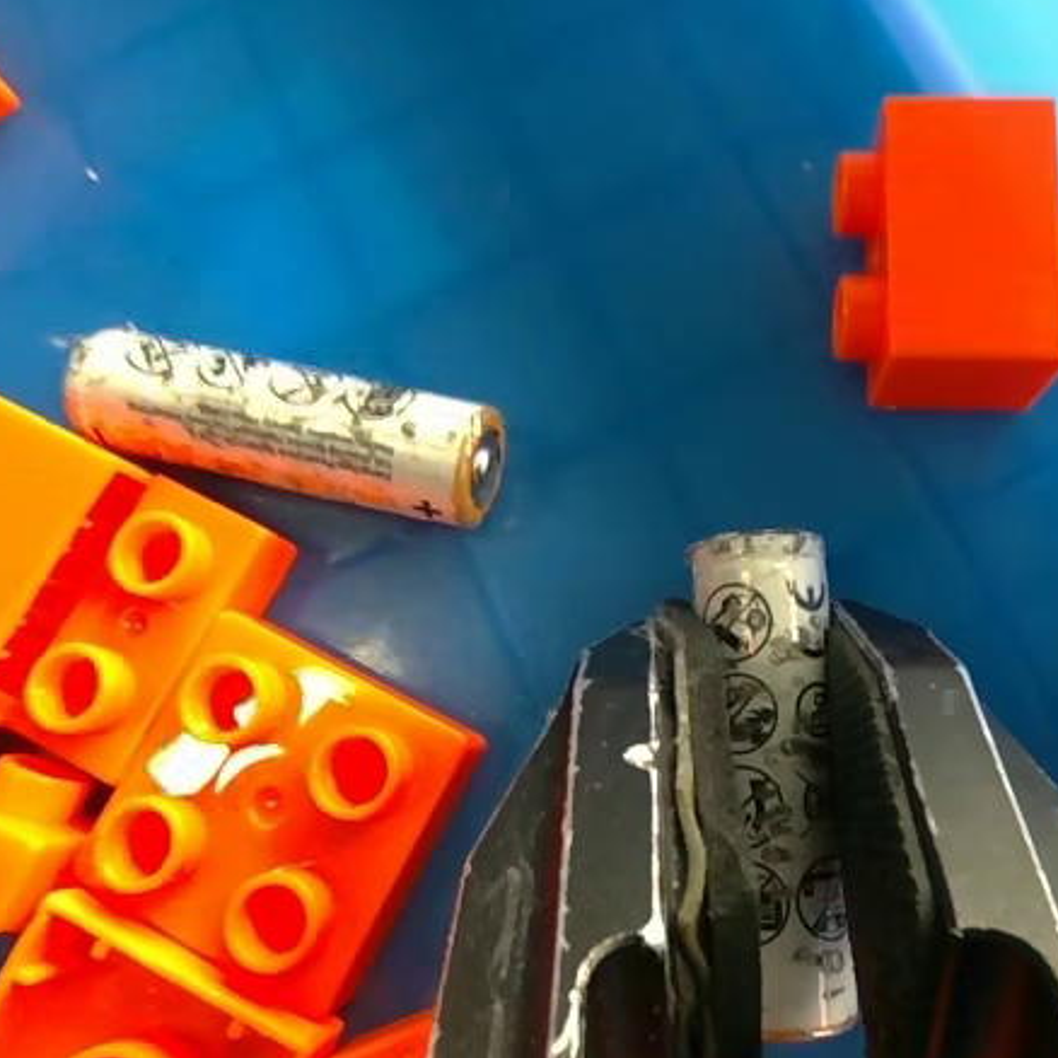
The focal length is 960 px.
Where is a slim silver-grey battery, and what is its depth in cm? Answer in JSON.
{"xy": [269, 421], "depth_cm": 10.3}
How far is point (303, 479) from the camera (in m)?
0.105
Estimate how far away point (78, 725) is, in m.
0.096
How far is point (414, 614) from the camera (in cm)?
11.1
